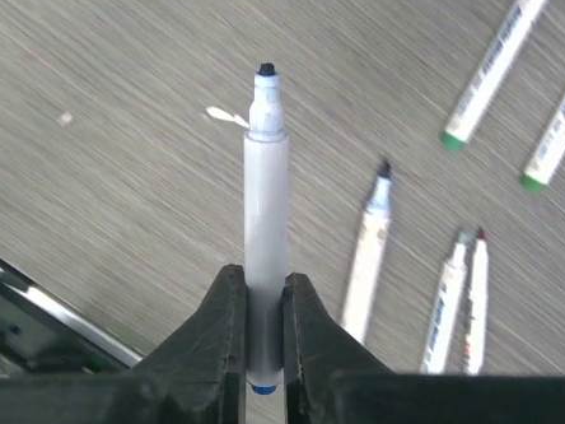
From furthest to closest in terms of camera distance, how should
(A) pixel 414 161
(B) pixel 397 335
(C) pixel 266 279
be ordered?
(B) pixel 397 335, (A) pixel 414 161, (C) pixel 266 279

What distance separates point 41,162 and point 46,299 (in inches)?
3.37

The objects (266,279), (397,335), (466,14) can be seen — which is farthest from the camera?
(397,335)

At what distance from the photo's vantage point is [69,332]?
333 millimetres

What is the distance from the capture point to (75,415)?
0.109ft

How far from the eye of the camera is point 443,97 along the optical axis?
279mm

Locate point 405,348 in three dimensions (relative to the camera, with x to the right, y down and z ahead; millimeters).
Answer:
(73, 81, 325)

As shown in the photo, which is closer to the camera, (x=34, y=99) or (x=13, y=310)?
(x=34, y=99)

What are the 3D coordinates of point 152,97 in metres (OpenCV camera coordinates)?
(-0.068, -0.060, 0.287)

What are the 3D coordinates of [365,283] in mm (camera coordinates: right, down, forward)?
(46, 39, 301)

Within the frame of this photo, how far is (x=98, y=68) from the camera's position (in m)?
0.284

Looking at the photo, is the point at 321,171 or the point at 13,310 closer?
the point at 321,171

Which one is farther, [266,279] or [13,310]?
[13,310]

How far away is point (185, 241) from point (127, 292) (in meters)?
0.049

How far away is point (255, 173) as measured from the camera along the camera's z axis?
0.376ft

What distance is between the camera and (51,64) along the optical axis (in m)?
0.284

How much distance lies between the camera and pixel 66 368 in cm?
32.2

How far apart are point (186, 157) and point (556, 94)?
7.54 inches

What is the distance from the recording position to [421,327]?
0.320 metres

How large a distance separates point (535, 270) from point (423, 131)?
10.2 cm

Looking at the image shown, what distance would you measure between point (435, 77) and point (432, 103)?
13 millimetres

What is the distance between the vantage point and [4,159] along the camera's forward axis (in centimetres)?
30.3

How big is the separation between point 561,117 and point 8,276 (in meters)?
0.318
